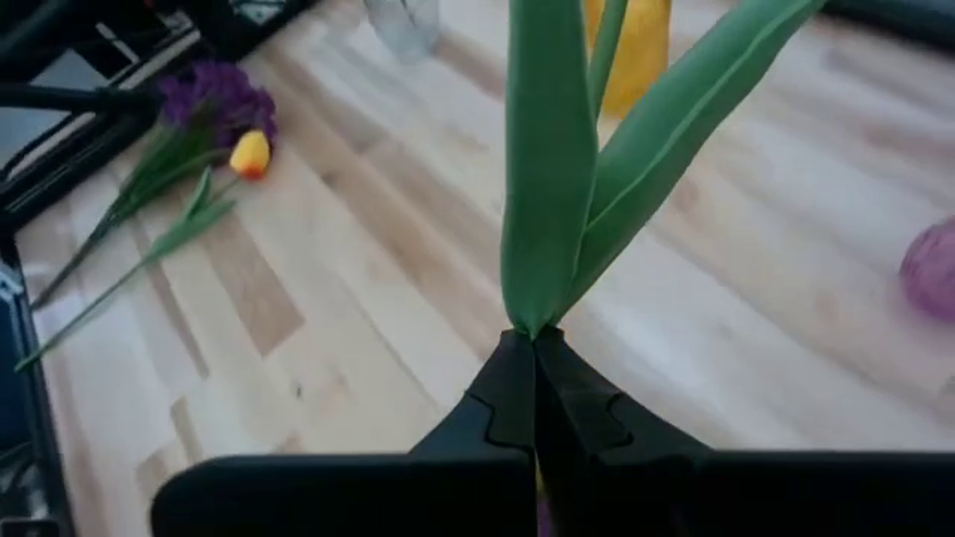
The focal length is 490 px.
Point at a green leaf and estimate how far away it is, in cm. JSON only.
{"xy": [539, 236], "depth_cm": 10.5}
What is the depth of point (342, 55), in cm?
56.8
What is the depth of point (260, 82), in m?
0.593
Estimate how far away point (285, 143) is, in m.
0.524
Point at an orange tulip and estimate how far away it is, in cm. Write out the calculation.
Location: (249, 157)
Edge pixels: (240, 176), (262, 134)
Size in the image = sqrt((262 - 240)^2 + (176 - 134)^2) = 47 px
Actual size ≈ 5.1 cm
Distance from the camera = focal length * actual size / size in the image = 490 * 5.1 / 47 = 53.2 cm
